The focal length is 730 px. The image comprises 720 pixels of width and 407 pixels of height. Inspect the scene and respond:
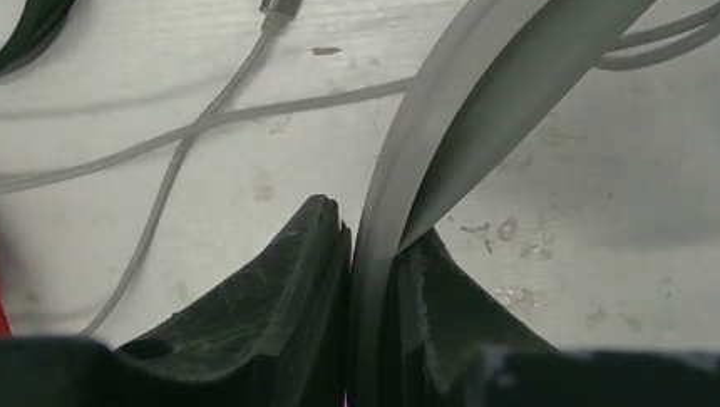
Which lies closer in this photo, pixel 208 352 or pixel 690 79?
pixel 208 352

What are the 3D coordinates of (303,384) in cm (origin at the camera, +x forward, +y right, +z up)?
(8.3, -0.6, -2.0)

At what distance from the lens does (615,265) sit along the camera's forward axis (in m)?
0.318

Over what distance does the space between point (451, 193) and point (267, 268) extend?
0.110 feet

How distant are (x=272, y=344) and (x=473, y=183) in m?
0.054

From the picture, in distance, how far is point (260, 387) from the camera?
6.5 cm

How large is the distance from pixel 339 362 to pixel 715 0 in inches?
9.82

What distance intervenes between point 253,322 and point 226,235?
0.868 feet

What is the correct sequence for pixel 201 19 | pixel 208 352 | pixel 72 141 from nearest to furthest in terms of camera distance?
pixel 208 352 < pixel 201 19 < pixel 72 141

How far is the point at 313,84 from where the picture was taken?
32.1cm

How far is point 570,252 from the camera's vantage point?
32.0 centimetres

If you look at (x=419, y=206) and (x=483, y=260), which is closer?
(x=419, y=206)

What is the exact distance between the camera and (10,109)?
35.0 centimetres

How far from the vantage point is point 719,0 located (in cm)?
28.3

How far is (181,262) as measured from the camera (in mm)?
354

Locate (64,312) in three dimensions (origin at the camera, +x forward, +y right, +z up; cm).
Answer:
(37.2, -14.6, -5.3)

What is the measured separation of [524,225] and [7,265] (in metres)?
0.254

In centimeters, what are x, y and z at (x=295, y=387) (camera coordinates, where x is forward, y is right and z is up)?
(7.9, -0.7, -1.9)

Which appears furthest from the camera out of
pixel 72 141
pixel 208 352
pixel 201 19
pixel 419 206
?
pixel 72 141

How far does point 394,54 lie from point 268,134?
6.8 centimetres

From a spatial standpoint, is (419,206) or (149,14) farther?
(149,14)

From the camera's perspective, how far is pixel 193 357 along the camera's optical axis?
7.3cm

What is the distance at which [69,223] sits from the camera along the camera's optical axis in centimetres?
36.0
